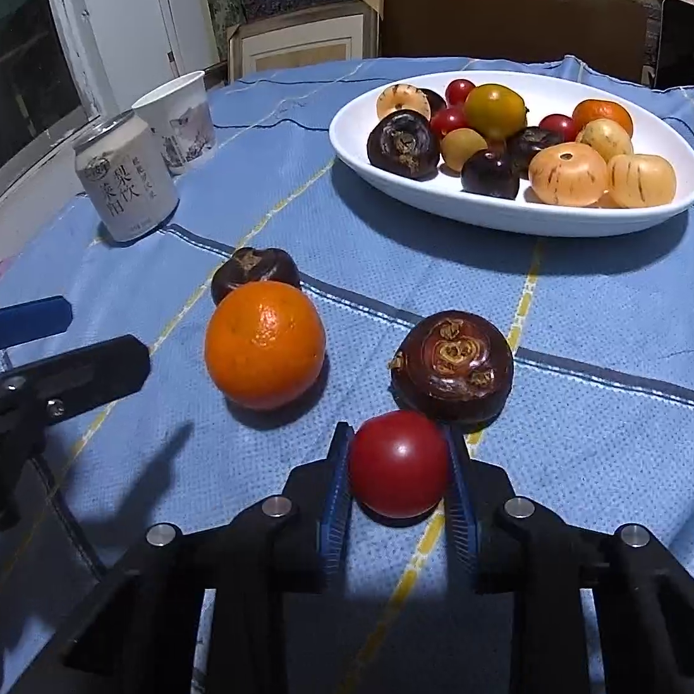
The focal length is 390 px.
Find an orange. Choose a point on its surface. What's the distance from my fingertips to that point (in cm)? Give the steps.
Where the fingertips would meet: pixel (402, 443), depth ≈ 12.9 cm
Orange: pixel (265, 342), depth ≈ 11.8 cm
Forward = object depth - fingertip depth = 11.8 - 12.9 = -1.1 cm
Right of the fingertips ≈ -4.4 cm
Down from the fingertips ≈ -3.4 cm
Total distance = √(forward² + right² + down²) = √((-1.1)² + (-4.4)² + (-3.4)²) = 5.7 cm
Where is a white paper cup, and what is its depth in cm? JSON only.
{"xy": [177, 112], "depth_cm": 25.1}
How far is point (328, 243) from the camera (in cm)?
20.1
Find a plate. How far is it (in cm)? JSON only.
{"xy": [546, 95], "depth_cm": 28.6}
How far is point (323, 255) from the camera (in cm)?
19.5
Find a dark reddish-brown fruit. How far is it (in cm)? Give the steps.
Location: (451, 368)
Edges: (404, 339), (507, 395)
Size in the image = √((507 - 404)² + (395 - 339)²) = 117 px
True size ≈ 4.0 cm
Distance from the camera = focal length × true size / size in the image = 390 × 4.0 / 117 = 13.3 cm
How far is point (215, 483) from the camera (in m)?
0.126
